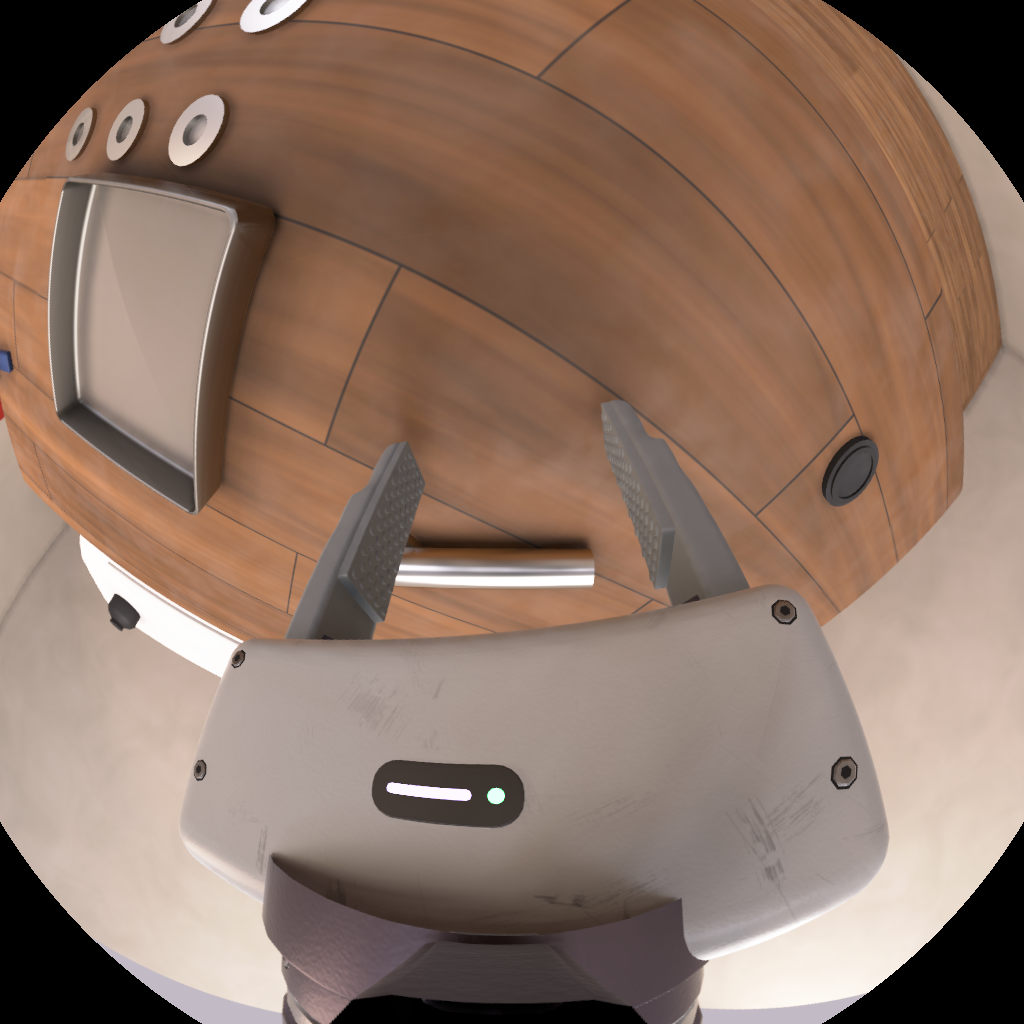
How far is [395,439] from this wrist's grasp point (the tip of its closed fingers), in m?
0.051

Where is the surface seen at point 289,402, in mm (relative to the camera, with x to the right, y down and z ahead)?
(-102, -50, 139)

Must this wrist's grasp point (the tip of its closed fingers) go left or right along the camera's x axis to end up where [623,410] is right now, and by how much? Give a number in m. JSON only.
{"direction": "right", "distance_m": 0.040}

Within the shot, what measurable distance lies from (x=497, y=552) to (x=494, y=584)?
17mm

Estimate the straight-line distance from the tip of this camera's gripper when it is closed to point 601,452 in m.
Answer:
0.045

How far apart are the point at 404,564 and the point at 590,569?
96mm

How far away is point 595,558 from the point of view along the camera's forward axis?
0.667 ft

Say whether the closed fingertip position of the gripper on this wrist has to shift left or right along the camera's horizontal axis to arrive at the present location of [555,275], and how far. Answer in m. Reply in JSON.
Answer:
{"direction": "right", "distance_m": 0.018}

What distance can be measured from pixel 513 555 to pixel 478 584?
0.077 feet

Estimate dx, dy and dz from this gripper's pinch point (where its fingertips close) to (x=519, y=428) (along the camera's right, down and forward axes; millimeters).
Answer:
(5, -6, 8)

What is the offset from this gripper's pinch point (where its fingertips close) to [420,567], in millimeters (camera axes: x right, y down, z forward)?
(-45, 58, 37)

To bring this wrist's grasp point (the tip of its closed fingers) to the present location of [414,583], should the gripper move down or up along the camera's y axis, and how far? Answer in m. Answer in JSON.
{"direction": "down", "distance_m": 0.067}

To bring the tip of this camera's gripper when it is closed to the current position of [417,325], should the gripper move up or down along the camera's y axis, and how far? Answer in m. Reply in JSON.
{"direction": "up", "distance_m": 0.041}

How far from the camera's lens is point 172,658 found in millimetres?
1243

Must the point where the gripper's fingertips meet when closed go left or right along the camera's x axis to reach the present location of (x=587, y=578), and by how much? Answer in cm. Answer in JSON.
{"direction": "right", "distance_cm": 4.1}

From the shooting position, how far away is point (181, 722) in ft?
3.514

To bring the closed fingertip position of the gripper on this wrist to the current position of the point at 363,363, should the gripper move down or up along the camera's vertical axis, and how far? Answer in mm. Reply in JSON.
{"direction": "up", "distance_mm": 31}

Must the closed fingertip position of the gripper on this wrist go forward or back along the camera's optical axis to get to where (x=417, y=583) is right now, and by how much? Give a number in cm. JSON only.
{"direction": "forward", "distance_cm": 3.9}

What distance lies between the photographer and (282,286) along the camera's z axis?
10.5 cm

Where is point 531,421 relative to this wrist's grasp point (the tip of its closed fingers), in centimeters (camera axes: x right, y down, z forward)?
(1.0, -0.8, 0.6)
